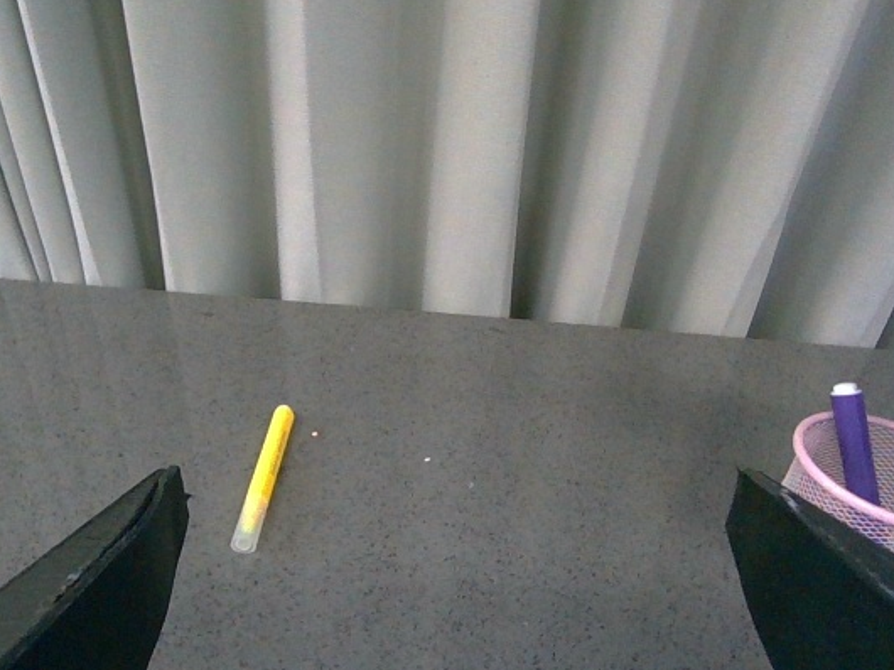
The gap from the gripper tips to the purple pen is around 36 centimetres.
